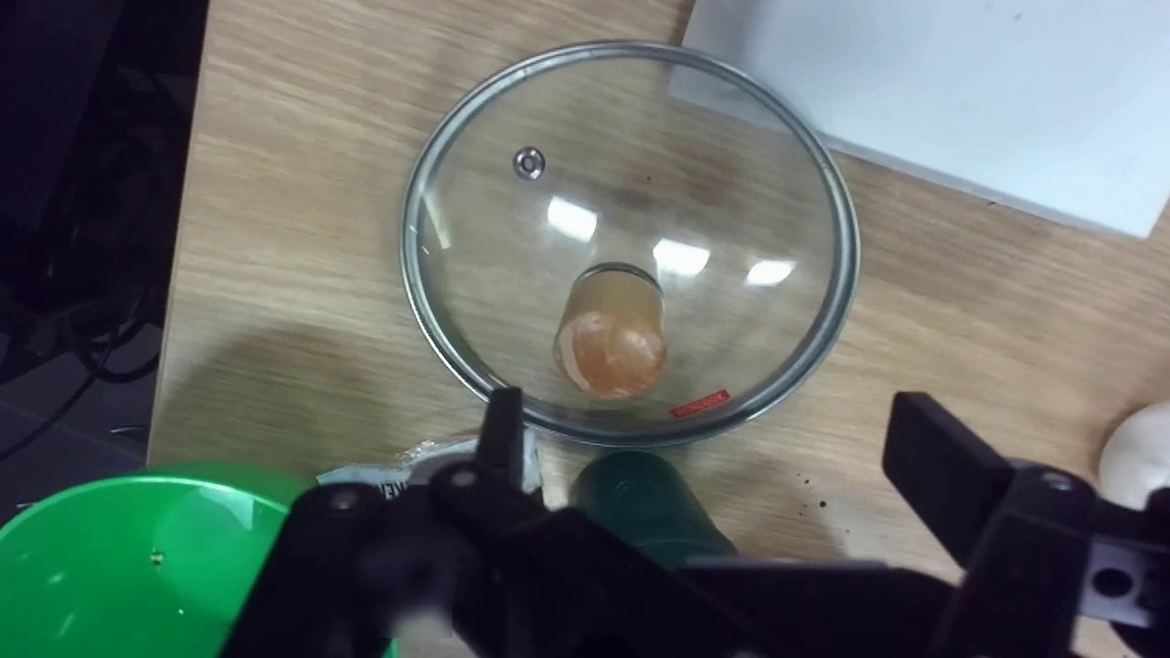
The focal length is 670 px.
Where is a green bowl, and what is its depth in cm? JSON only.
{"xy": [132, 556], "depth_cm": 29.6}
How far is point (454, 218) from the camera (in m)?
0.29
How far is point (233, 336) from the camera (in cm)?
29.3
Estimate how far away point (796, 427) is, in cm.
33.3
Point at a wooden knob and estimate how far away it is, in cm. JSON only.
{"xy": [611, 341], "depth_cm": 22.0}
